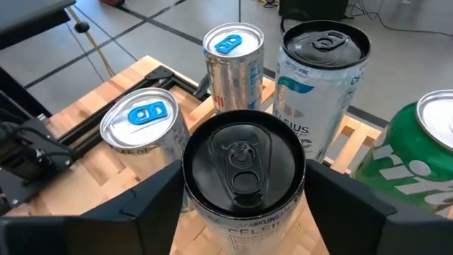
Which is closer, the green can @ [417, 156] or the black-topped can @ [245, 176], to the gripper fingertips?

Closest is the black-topped can.

